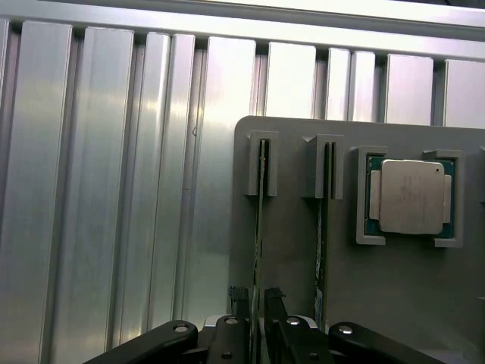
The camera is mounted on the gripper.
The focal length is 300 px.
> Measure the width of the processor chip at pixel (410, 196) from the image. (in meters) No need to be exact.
0.05 m.
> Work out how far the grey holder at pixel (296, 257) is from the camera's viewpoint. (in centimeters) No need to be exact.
18 cm.
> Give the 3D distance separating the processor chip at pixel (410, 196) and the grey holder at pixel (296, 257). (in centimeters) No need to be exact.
8 cm.
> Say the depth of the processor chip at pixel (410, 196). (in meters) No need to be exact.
0.17 m.
